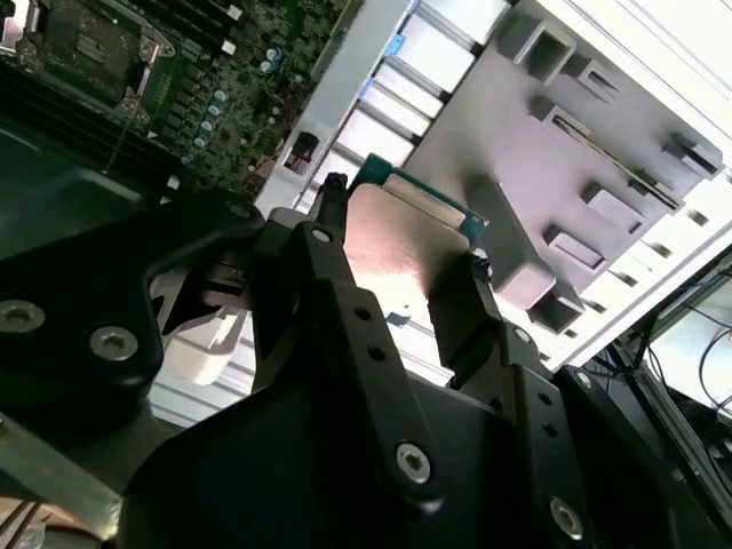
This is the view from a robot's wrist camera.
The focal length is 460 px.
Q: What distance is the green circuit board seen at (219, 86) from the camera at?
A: 33.0 centimeters
